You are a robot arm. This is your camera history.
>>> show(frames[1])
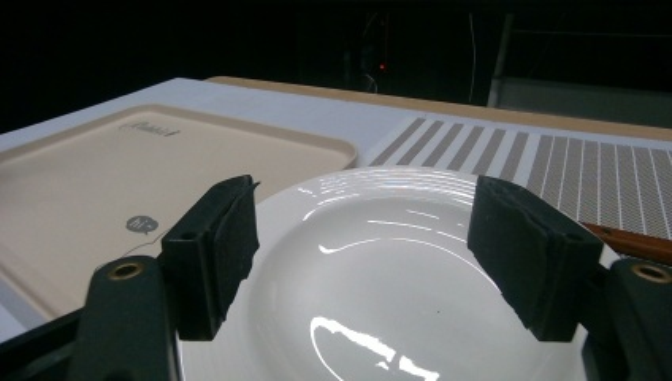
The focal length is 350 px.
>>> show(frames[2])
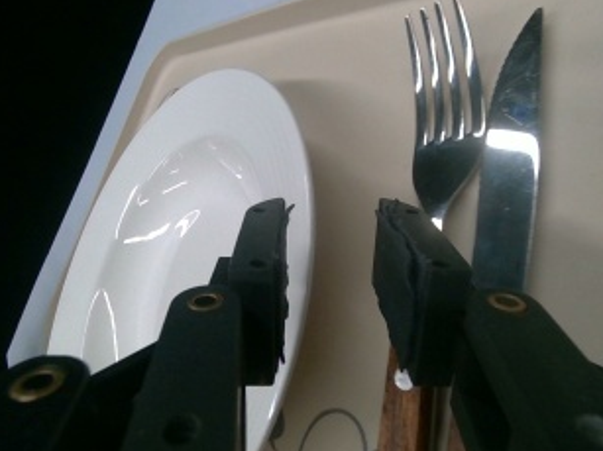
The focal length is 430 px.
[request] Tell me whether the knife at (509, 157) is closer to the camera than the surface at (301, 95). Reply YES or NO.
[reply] YES
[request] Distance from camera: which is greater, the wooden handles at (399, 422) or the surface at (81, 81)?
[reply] surface at (81, 81)
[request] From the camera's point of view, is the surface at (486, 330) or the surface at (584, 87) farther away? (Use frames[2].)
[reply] surface at (584, 87)
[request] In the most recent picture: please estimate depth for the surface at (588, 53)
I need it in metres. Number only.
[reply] 0.112
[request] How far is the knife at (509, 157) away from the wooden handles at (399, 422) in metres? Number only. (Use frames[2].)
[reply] 0.077
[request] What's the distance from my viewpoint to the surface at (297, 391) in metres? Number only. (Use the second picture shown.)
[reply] 0.152
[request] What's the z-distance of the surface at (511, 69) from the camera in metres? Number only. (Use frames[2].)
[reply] 0.124
